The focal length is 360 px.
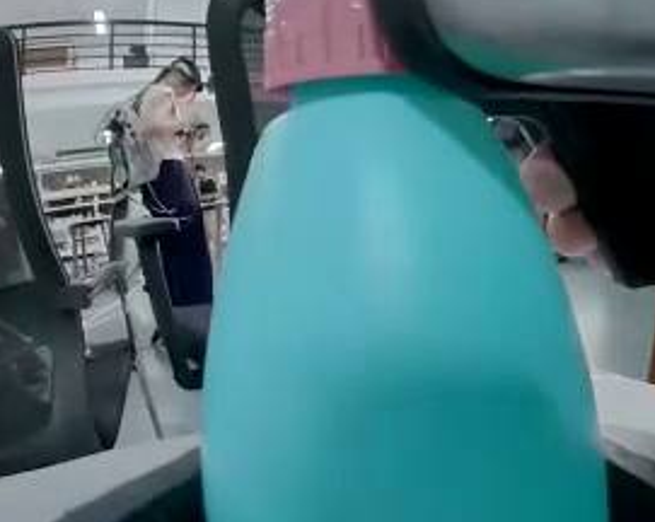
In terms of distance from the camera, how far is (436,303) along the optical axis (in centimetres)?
5.7

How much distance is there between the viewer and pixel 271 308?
67 mm

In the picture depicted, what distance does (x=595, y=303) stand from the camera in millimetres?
1955

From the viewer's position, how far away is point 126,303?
2.668ft

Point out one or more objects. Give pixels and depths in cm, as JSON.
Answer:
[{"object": "spray bottle", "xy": [407, 433], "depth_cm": 5.3}]

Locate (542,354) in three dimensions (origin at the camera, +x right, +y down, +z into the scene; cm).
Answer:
(3.8, 1.7, 5.6)

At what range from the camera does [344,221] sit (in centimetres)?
6.4

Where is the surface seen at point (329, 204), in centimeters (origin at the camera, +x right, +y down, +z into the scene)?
(0.0, -1.0, 6.6)

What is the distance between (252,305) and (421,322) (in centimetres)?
3.3

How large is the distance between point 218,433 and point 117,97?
227.28 inches

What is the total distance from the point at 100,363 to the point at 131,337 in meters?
0.103

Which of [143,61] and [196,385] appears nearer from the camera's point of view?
[196,385]

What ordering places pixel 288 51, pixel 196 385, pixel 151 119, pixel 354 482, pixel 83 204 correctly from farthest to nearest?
pixel 83 204 > pixel 151 119 > pixel 196 385 > pixel 288 51 > pixel 354 482

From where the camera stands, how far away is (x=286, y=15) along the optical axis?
7.6cm

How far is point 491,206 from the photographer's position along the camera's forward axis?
0.207ft

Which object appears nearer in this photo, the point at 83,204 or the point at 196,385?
the point at 196,385

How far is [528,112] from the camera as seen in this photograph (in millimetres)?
71

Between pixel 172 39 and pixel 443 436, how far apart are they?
632.2cm
